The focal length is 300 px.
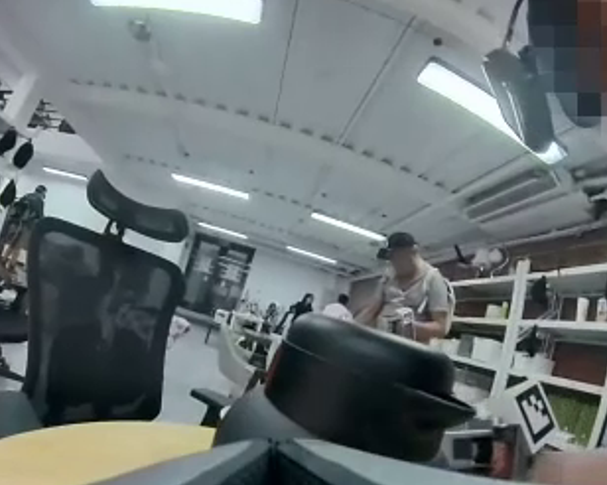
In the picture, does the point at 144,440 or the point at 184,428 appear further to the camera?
the point at 184,428

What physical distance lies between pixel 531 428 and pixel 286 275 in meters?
5.703

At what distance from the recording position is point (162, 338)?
90.1 centimetres

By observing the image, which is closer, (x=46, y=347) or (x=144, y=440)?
(x=144, y=440)

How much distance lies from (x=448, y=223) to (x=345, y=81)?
9.102ft

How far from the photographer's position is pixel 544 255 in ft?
9.828

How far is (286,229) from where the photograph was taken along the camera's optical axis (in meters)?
5.592

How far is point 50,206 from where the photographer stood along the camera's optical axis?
4514 mm

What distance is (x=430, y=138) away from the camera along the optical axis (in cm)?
290.5

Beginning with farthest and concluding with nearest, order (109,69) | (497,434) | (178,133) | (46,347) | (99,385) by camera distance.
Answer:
1. (178,133)
2. (109,69)
3. (99,385)
4. (46,347)
5. (497,434)

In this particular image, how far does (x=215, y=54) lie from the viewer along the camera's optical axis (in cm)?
246.8

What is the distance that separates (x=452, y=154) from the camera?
3008 millimetres

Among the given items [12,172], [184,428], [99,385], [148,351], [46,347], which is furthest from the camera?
[12,172]

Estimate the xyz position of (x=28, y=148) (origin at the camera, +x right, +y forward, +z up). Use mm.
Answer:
(-2566, 2176, 1021)

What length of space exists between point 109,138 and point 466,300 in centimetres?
597.9

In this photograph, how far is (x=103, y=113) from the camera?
3533 millimetres

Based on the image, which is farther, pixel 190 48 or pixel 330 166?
pixel 330 166

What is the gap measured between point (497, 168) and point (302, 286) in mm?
4000

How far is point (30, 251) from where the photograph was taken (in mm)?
594

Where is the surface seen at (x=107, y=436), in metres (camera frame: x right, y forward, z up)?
(-0.238, 0.266, -0.230)

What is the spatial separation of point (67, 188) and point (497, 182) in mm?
6715

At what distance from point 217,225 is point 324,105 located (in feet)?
11.136

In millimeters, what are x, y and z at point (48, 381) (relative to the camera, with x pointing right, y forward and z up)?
(-671, 561, -343)
